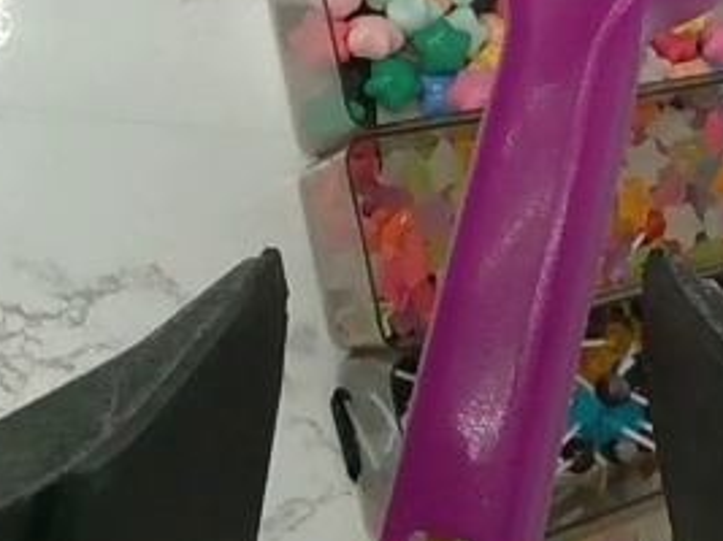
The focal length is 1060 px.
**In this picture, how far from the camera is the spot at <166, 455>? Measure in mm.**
That's 98 mm.

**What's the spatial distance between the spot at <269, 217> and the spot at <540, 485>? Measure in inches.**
That's roughly 11.2 in.

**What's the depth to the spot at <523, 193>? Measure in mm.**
The camera is 159 mm from the spot at <523, 193>.

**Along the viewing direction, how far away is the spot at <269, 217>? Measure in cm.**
Roughly 42.8 cm from the viewpoint.

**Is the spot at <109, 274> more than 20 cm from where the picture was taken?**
yes

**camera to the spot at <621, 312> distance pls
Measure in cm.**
Around 46.0 cm.

